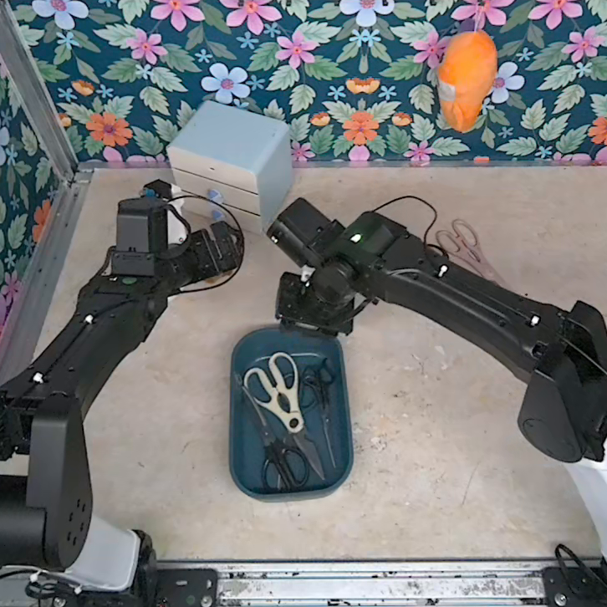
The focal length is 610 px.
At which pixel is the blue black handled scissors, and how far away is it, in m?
(277, 468), 0.846 m
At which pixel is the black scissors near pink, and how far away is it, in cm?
(322, 374), 93.4 cm
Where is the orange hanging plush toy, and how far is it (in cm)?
(467, 80), 98.8 cm
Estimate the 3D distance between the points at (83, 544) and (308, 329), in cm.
35.8
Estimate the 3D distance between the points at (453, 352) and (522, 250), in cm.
25.3
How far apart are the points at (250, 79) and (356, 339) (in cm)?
50.1
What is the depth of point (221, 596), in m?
0.761
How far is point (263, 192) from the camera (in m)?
1.035
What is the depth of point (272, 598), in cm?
76.5
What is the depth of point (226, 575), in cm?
78.3
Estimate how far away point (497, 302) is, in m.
0.567
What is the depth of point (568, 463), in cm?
56.3
